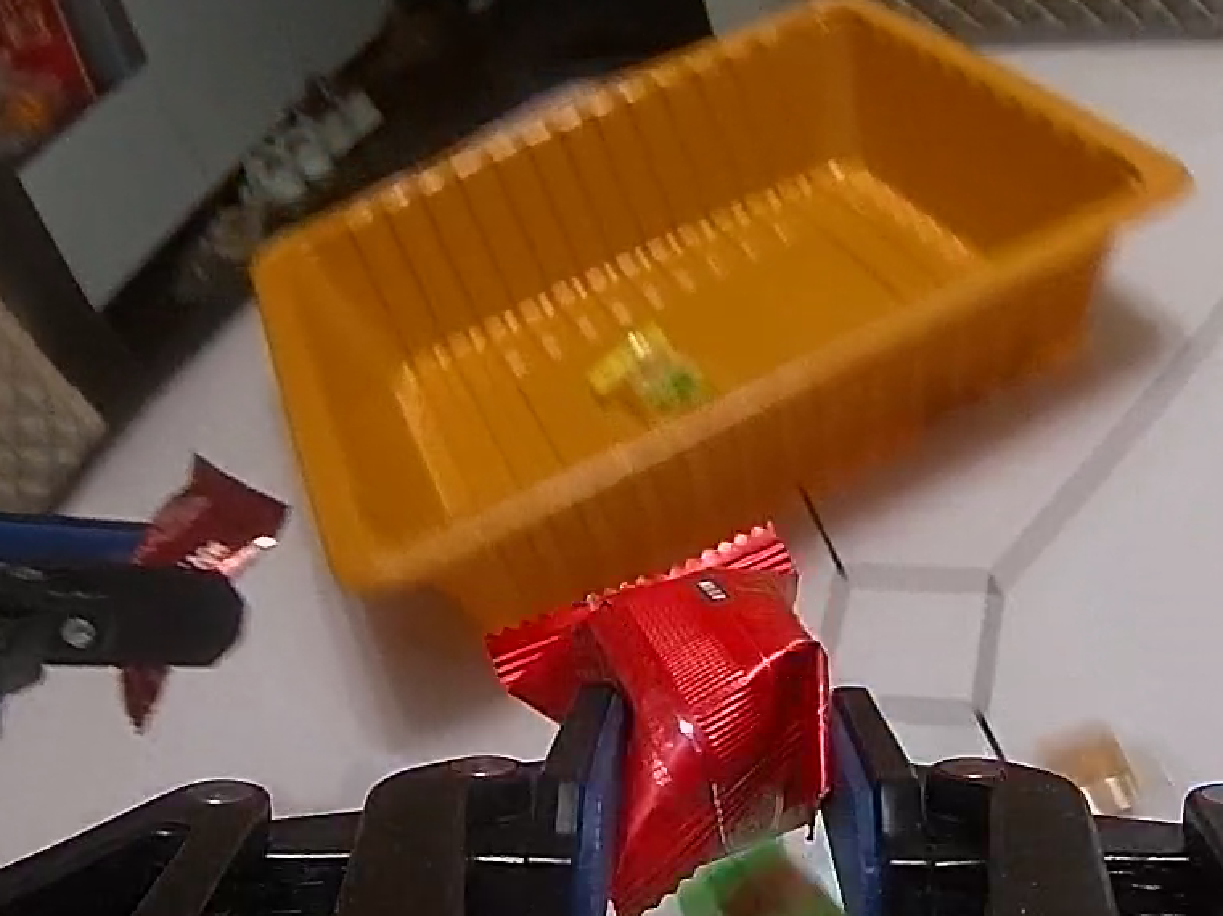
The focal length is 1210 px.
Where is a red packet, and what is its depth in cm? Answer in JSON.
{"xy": [711, 653], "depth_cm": 13.3}
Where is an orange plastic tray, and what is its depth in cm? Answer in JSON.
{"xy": [863, 225], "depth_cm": 47.2}
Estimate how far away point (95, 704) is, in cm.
37.3
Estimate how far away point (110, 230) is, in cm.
210.0
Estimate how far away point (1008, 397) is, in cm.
38.4
